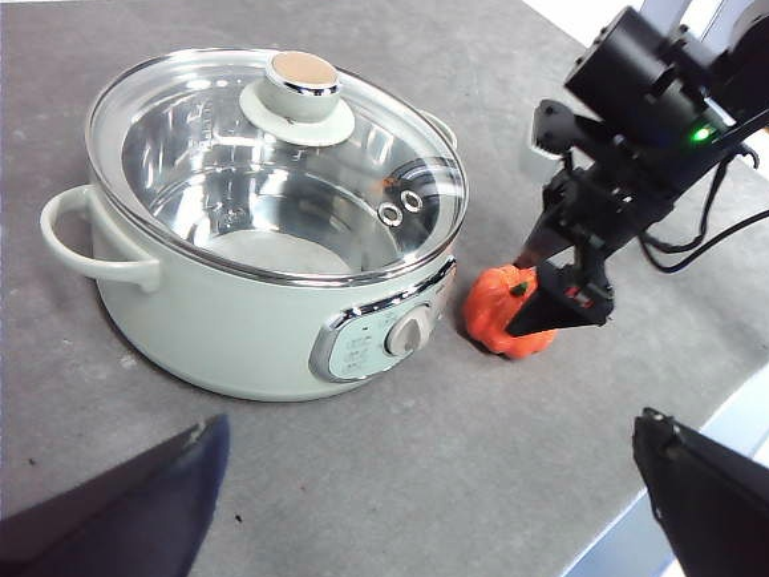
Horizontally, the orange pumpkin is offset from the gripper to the right.
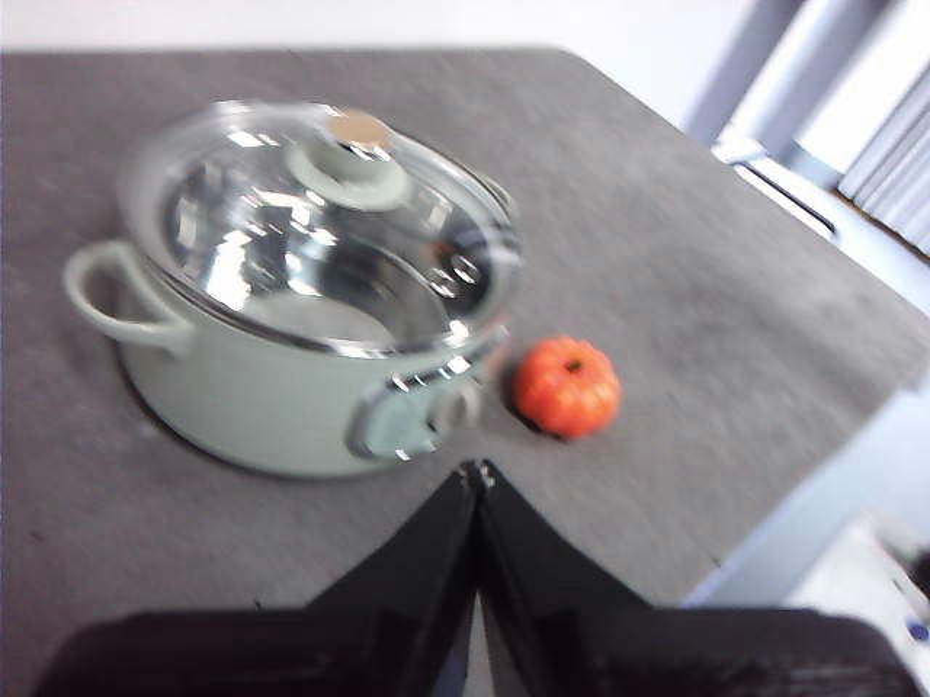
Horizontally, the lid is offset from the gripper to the left.
